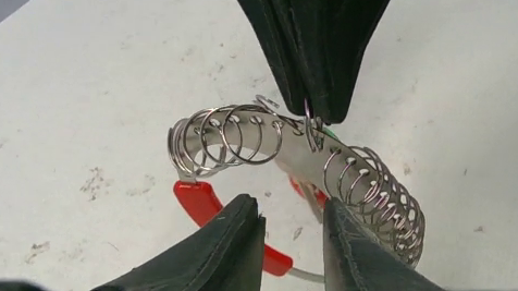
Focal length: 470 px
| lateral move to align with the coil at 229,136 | Left by 2.2 centimetres. |
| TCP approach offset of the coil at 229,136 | 2.6 centimetres. |
